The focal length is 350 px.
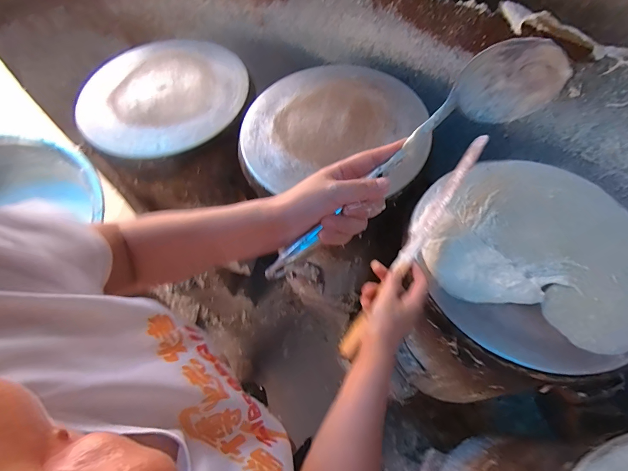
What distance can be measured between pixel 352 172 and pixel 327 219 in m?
0.057

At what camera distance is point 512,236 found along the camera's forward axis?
22.25 inches

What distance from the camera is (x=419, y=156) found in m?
0.647

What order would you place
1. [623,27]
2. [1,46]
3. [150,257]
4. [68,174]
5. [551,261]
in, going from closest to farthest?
[150,257]
[551,261]
[623,27]
[68,174]
[1,46]

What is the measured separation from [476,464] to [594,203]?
0.555m

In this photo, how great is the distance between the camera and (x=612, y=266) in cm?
53.1

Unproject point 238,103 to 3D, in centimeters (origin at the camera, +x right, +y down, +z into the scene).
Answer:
(-17.0, -29.7, 77.5)

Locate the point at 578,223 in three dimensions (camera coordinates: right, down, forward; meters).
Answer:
(0.436, -0.020, 0.570)

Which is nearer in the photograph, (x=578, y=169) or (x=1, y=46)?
(x=578, y=169)

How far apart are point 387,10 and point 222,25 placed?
0.525 metres

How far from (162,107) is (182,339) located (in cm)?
61.3

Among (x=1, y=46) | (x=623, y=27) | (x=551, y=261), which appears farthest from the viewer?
(x=1, y=46)

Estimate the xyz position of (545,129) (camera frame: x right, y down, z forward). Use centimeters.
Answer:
(48.5, -22.2, 72.4)

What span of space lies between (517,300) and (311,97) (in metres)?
0.548

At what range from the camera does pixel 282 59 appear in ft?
3.371

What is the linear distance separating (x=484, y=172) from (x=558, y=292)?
0.793 ft

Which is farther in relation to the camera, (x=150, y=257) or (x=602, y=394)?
(x=602, y=394)

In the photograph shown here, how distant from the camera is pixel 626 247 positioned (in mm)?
547

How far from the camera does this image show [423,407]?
1.179 meters

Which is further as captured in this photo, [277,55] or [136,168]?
[277,55]

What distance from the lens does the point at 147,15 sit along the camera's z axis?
1.039 metres

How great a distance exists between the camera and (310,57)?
0.975 meters

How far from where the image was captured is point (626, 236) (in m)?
0.559
